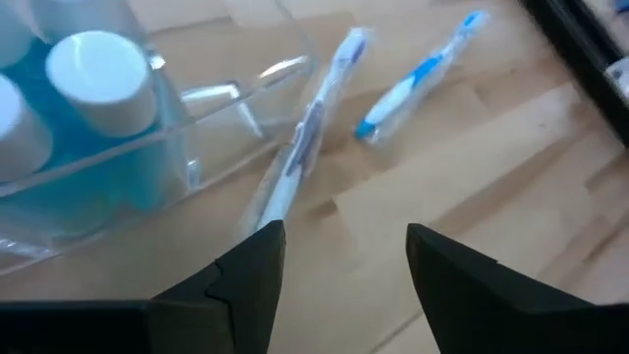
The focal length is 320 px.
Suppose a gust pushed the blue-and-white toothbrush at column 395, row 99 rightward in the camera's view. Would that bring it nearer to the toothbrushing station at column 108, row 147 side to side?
no
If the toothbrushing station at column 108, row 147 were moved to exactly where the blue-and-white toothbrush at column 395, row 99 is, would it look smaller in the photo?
yes
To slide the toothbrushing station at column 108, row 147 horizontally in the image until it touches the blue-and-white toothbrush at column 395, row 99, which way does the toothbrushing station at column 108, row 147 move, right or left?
right
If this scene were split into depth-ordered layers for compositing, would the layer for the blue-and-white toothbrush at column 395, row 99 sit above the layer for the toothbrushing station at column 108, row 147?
no
